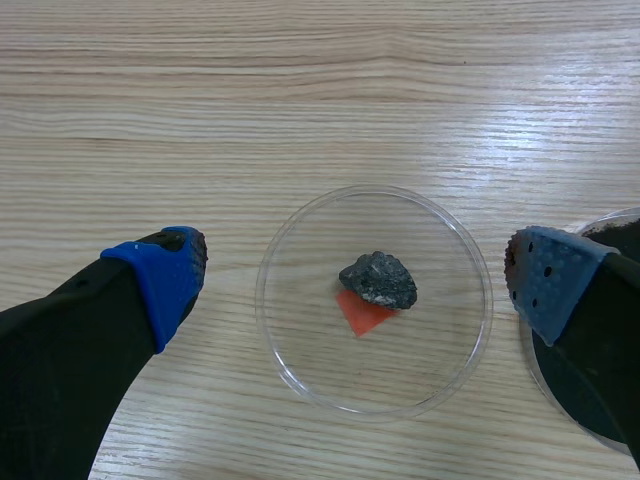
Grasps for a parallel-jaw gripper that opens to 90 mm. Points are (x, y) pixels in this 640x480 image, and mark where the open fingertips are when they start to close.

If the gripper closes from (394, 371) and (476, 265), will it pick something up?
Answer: No

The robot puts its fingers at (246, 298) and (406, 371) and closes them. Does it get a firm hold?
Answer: No

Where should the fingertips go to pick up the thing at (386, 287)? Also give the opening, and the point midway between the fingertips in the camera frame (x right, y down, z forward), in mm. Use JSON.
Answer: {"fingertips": [[356, 325], [408, 237]], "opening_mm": 42, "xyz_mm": [24, 14, 162]}

